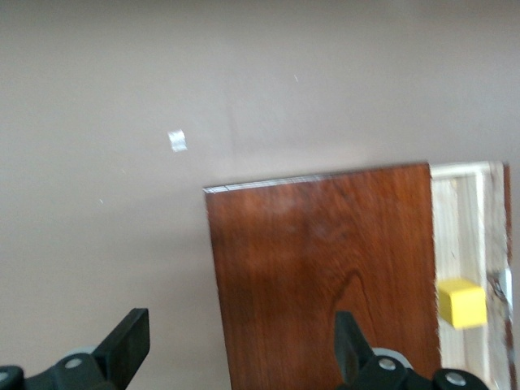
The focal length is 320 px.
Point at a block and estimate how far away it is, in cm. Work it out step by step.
Position in the image: (461, 302)
Edge pixels: (460, 277), (463, 328)
Span in pixels = sqrt((463 - 460)^2 + (328 - 277)^2) = 51 px
Actual span: about 7.0 cm
Distance from the camera = focal length * actual span / span in pixels = 320 * 7.0 / 51 = 43.9 cm
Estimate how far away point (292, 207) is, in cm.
34.9
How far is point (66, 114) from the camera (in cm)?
51.8
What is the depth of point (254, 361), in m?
0.363
